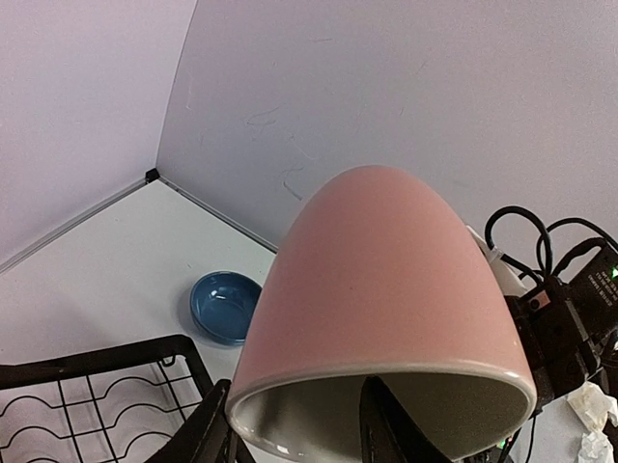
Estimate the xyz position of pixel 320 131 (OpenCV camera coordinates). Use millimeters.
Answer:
(32, -152, 517)

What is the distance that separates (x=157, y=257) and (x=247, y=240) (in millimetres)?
174

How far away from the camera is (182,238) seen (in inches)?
21.40

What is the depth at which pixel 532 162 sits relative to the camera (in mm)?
417

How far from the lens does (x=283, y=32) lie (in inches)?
18.02

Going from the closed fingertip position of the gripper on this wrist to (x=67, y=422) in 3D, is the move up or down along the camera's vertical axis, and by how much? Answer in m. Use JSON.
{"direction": "down", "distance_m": 0.154}

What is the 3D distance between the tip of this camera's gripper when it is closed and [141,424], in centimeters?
30.3

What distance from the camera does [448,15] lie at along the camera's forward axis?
1.205 feet

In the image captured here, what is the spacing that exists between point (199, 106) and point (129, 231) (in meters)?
0.258

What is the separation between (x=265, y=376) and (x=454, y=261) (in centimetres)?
5.4

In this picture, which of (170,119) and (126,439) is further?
(170,119)

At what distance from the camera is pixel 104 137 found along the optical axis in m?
0.471

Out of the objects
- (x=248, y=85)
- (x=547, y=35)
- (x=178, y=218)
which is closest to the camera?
(x=547, y=35)

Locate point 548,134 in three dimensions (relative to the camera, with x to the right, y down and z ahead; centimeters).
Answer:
(37.8, -13.9, 38.7)

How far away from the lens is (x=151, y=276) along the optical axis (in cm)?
45.8

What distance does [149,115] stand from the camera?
55.1 cm

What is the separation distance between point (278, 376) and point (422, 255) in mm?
45

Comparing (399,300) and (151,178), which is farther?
(151,178)

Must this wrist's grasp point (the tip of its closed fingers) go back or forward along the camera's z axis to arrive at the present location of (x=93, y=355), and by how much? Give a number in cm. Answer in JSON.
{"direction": "forward", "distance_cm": 18.1}

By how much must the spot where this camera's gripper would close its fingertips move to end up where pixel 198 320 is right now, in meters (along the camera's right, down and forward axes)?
(-0.131, 0.070, 0.306)

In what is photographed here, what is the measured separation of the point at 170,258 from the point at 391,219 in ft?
1.554

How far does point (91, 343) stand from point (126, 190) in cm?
34.1

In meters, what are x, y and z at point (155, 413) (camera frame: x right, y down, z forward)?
(-0.160, 0.208, 0.301)

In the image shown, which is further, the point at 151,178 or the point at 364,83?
the point at 151,178

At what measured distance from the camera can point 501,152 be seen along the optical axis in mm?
431

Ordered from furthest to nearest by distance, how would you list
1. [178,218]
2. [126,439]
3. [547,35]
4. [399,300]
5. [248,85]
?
[178,218] > [248,85] > [547,35] > [126,439] > [399,300]

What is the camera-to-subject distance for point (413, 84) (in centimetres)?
43.4
